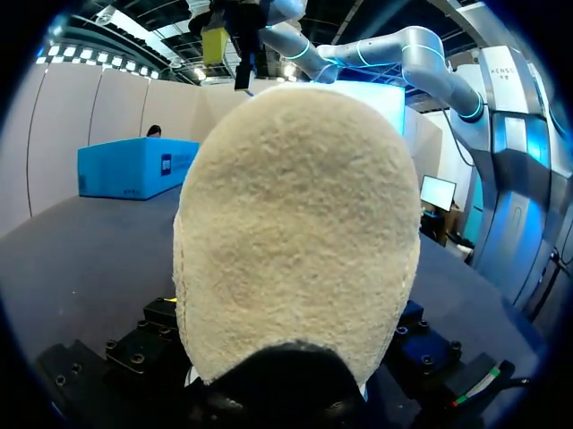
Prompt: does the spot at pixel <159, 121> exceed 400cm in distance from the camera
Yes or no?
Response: No.

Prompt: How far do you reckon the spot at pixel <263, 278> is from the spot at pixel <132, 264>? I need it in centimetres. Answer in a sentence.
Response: The spot at pixel <132, 264> lies at a distance from the spot at pixel <263, 278> of about 18.5cm.

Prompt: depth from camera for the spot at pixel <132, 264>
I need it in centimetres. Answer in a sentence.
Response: The camera sees the spot at pixel <132, 264> at a depth of 14.3cm.

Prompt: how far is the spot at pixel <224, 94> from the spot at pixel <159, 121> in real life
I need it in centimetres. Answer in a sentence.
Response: The real-world distance between the spot at pixel <159, 121> and the spot at pixel <224, 94> is approximately 98.3cm.

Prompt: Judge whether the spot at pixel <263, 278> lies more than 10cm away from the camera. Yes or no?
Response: No.

